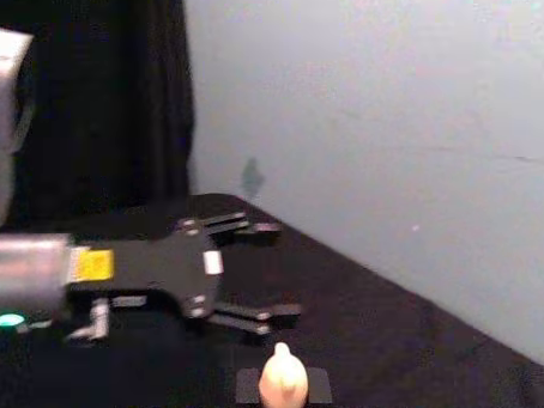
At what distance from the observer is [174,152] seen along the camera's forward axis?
0.917 metres

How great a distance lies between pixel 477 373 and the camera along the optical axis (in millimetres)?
406

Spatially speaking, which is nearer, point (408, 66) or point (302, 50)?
point (408, 66)

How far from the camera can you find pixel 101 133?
0.875 m

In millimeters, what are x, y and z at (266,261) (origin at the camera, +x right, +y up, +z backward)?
(-7, -74, -603)

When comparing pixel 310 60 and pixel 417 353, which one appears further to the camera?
pixel 310 60

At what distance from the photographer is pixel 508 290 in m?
0.446

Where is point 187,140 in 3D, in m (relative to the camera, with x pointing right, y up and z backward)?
(-0.165, 0.123, -0.927)

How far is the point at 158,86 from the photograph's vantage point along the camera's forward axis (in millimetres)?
865

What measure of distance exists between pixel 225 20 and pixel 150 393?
22.90 inches

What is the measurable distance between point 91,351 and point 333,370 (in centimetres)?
22.5

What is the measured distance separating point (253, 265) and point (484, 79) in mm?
327

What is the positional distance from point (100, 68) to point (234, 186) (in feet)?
1.039

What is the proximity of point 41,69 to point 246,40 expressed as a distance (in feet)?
1.167

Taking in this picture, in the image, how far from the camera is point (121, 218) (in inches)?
28.37

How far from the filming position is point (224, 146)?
840mm

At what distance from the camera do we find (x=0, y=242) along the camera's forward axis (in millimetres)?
278

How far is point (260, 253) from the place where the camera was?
2.050 feet

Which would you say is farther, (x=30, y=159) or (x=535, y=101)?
(x=30, y=159)

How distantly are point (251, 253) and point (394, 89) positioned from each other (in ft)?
0.885

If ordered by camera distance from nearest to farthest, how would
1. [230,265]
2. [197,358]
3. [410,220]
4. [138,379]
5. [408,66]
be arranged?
1. [138,379]
2. [197,358]
3. [408,66]
4. [410,220]
5. [230,265]

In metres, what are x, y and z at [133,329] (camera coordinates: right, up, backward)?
(-0.139, -0.127, -0.463)

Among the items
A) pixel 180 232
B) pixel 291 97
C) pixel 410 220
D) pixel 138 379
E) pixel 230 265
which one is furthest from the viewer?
pixel 291 97
